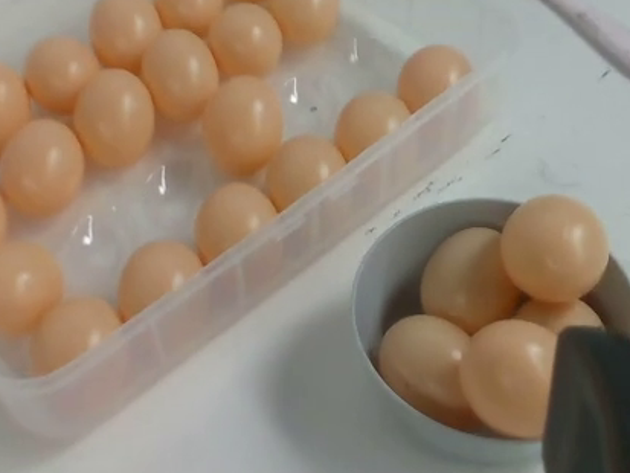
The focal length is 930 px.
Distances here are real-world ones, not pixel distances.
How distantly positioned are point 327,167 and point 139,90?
4.55 inches

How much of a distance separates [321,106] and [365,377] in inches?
6.80

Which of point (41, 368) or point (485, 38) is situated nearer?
point (41, 368)

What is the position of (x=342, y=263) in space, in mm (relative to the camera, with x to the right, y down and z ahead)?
(14, 13, 468)

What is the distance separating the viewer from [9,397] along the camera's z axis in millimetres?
375

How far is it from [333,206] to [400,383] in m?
0.092

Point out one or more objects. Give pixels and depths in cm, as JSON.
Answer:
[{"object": "bowl", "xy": [391, 281], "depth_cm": 43.1}]

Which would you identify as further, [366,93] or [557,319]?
[366,93]

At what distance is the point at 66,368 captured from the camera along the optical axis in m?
0.378

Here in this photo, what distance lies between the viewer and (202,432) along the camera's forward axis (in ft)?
1.386

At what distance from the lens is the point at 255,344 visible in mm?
447

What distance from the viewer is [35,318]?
1.387ft

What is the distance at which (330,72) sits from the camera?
1.798 ft

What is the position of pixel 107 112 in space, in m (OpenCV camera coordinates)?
(-0.108, -0.065, 0.477)

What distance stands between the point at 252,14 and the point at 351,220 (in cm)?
14.3

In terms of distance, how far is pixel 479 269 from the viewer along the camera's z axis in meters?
0.404

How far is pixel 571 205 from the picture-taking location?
39.1 centimetres
